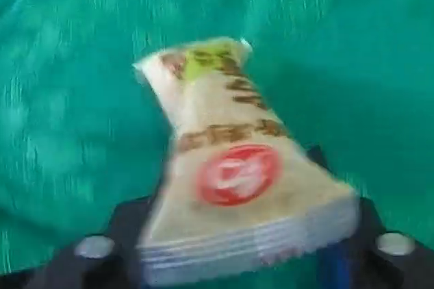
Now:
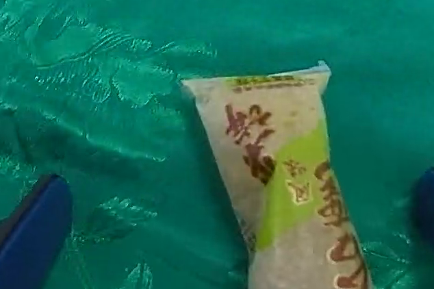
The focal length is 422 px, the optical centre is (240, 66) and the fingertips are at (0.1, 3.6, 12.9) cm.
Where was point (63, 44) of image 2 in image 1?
out of view
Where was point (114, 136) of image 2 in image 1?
[40, 210]
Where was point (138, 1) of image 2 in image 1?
[56, 77]
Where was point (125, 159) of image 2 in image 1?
[49, 228]
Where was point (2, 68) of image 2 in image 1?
out of view
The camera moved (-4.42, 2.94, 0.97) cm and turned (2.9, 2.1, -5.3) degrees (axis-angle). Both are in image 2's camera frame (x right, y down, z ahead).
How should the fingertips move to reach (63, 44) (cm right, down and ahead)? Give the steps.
In image 1: out of view, so can't triangulate
Depth by eye: about 13.8 cm
Right of the camera: about -6.2 cm
Down from the camera: about -0.7 cm
From the fingertips = (right, down, depth) - fingertips = (-6.2, -0.7, 13.8) - (0.1, 3.6, 12.9) = (-6.3, -4.3, 0.9) cm
Between the fingers? no
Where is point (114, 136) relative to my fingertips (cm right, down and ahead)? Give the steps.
In image 1: (40, 210)
Lens distortion: too large to triangulate
Depth by eye: about 11.7 cm
Right of the camera = (x - centre x) * depth / focal length = (114 - 240) * 11.7 / 422 = -3.5 cm
Down from the camera = (y - centre y) * depth / focal length = (136 - 66) * 11.7 / 422 = 1.9 cm
From the fingertips = (right, down, depth) - fingertips = (-3.5, 1.9, 11.7) - (0.1, 3.6, 12.9) = (-3.6, -1.7, -1.2) cm
Between the fingers? no
